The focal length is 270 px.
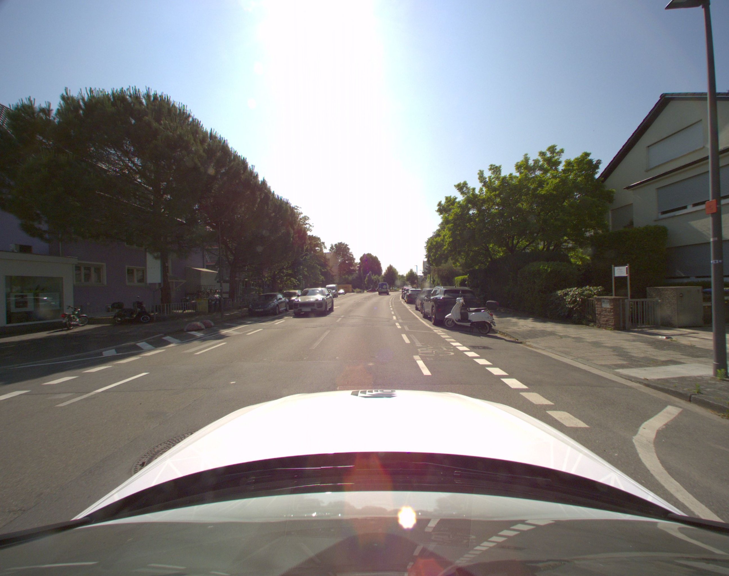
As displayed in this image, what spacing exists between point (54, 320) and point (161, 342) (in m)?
10.1

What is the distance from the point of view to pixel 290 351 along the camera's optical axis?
6.85m

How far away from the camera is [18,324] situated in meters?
12.3

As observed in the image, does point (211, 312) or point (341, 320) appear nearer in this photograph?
point (341, 320)

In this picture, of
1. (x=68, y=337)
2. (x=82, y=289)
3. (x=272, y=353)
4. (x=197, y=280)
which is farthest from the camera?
(x=197, y=280)

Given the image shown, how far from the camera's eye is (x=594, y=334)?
7892mm

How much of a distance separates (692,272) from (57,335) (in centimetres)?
2677

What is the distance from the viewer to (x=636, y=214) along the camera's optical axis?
13.7 metres

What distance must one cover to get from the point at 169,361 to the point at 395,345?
17.6 feet

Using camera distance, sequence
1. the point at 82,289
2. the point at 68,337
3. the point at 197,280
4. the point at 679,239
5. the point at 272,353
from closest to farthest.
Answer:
the point at 272,353
the point at 68,337
the point at 679,239
the point at 82,289
the point at 197,280

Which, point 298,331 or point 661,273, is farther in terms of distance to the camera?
point 661,273

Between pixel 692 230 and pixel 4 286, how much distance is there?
29532 mm

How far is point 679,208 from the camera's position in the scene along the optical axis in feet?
42.8

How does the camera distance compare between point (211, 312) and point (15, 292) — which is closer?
point (15, 292)

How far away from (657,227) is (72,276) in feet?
93.6

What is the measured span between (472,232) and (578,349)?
449 inches

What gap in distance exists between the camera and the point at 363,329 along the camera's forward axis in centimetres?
1012

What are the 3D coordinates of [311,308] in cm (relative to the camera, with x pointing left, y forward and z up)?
(362, 1698, -136)

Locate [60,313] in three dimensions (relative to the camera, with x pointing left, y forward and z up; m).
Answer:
(16.21, 14.30, -1.40)

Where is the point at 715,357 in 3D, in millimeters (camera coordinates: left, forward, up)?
(-6667, 5266, -1364)

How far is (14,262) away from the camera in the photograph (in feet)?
40.3

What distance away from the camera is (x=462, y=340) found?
7.82 metres

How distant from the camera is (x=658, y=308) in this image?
8352 millimetres
